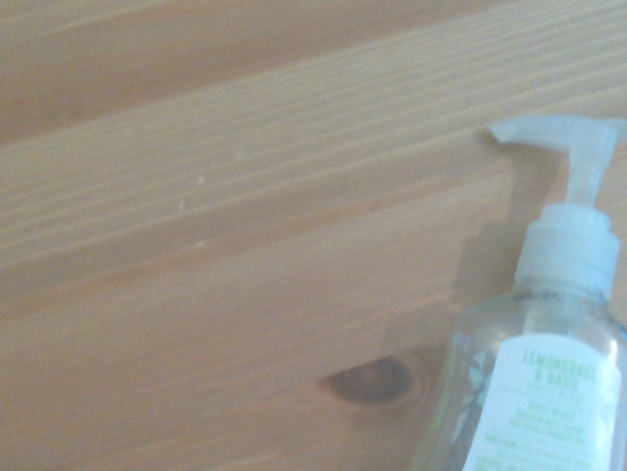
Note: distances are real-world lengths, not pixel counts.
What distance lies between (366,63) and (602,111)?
8.2cm

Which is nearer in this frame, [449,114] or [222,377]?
[222,377]

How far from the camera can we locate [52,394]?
0.243m

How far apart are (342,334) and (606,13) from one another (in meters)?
0.146

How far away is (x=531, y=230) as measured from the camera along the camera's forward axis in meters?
0.233

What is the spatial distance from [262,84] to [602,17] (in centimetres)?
12.1

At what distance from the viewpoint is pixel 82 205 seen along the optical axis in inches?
10.14

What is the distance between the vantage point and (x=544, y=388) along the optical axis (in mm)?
207

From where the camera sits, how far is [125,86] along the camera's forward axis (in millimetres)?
268

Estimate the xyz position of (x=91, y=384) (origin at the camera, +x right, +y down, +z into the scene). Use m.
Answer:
(-0.067, 0.045, 0.244)

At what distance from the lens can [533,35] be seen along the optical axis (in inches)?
10.71

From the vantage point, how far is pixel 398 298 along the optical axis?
25.0 centimetres

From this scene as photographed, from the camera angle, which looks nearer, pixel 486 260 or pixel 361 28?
pixel 486 260

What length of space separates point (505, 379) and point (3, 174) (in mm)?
170

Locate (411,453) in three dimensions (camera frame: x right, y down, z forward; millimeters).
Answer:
(30, 66, 238)

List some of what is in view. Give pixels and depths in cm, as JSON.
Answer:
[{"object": "sanitizer", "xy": [546, 415], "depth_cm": 20.5}]

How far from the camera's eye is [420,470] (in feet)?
0.754

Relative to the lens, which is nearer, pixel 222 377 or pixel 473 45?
pixel 222 377
